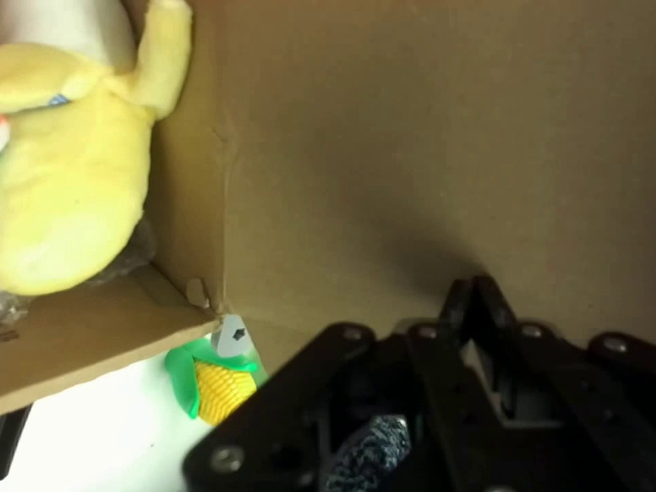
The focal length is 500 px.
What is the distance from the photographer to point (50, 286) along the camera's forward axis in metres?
0.175

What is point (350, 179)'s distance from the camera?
16.4 centimetres

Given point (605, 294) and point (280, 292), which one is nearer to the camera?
point (605, 294)

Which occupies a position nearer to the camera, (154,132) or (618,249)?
(618,249)

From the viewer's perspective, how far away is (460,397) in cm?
9.2

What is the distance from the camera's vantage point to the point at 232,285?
8.00 inches

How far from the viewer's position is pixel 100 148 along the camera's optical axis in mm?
177

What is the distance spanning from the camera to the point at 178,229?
0.706 ft

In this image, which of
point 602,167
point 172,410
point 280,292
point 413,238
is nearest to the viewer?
point 602,167

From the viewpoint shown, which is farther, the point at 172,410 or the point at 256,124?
the point at 172,410

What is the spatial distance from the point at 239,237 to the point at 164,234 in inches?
1.93

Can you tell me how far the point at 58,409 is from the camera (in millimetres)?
299

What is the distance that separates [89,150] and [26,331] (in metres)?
0.070

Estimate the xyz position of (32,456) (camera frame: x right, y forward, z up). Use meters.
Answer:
(-0.167, 0.302, -0.120)

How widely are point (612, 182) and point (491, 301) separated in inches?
1.81

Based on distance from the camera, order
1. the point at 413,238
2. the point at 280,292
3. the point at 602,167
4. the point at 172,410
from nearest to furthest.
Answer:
the point at 602,167
the point at 413,238
the point at 280,292
the point at 172,410

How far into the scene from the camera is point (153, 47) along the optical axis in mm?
178

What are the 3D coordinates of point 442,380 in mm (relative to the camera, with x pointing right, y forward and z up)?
(23, 99, -27)

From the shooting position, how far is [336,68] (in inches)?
5.99

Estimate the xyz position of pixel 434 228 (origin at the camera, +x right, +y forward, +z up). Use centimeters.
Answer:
(3.4, 15.7, 0.6)

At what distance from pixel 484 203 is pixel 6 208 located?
0.147 meters

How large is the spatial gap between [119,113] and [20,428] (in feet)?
0.606

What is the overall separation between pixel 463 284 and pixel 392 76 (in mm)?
67
